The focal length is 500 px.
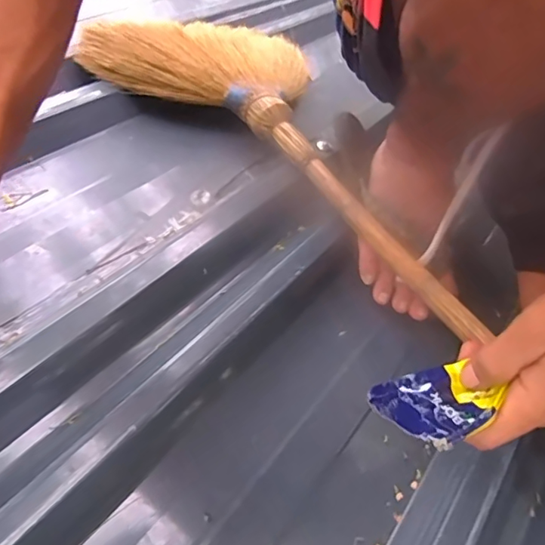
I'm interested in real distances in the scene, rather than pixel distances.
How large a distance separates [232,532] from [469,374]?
0.193 metres

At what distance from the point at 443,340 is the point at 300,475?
0.205 m

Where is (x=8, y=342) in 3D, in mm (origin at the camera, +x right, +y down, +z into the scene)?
(-201, 53, 384)

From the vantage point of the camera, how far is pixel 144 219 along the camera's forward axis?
497 mm

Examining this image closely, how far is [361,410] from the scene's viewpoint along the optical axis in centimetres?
42.7

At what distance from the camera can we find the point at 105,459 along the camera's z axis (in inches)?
12.94

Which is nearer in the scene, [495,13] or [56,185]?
[495,13]

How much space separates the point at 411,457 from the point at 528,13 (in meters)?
0.329

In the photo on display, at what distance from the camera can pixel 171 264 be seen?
434mm

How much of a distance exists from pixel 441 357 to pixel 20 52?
16.42 inches

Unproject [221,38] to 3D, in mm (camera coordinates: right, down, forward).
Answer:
(-66, -302, 649)

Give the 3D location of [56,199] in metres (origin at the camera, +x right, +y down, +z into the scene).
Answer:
(-0.208, -0.070, 0.485)

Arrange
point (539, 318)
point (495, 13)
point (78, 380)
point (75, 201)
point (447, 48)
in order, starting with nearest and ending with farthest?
point (495, 13)
point (447, 48)
point (539, 318)
point (78, 380)
point (75, 201)

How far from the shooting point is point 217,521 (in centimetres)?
34.9

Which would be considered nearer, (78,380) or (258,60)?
(78,380)

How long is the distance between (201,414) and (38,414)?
0.379 ft

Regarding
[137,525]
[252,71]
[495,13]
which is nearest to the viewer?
[495,13]

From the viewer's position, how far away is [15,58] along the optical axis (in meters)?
0.282

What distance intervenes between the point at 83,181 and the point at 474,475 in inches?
17.26

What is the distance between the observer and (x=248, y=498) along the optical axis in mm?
363

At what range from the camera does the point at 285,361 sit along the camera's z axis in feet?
1.438

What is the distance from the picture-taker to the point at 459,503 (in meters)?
0.360

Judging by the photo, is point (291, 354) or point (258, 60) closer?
point (291, 354)
